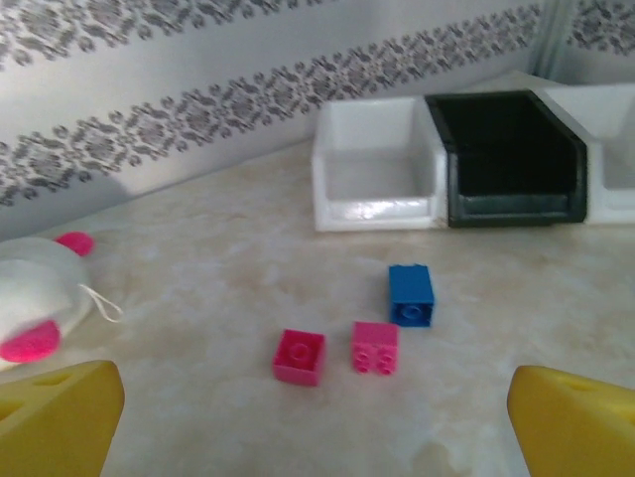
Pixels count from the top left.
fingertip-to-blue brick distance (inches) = 8.3
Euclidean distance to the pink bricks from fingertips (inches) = 7.5
